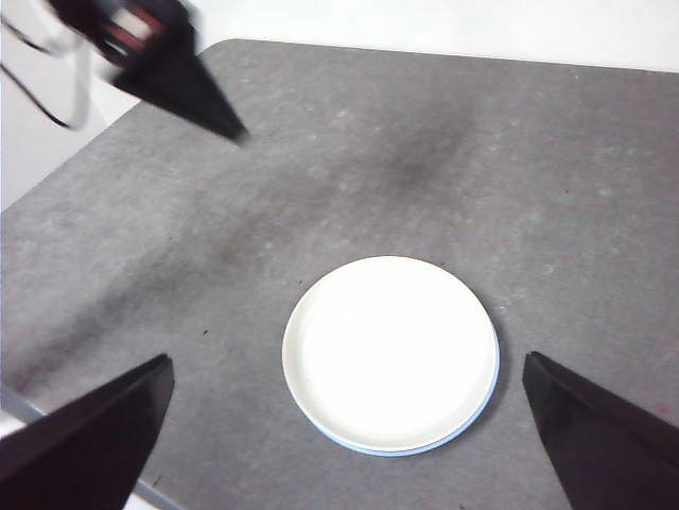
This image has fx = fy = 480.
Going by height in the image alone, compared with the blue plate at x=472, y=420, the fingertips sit higher.
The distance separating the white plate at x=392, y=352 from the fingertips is 0.36 m.
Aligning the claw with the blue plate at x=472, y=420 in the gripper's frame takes 0.10 m right and 0.21 m down.
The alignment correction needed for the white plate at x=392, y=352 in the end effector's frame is 0.04 m right and 0.19 m down.
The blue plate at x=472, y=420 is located 0.32 m from the end effector's fingertips.
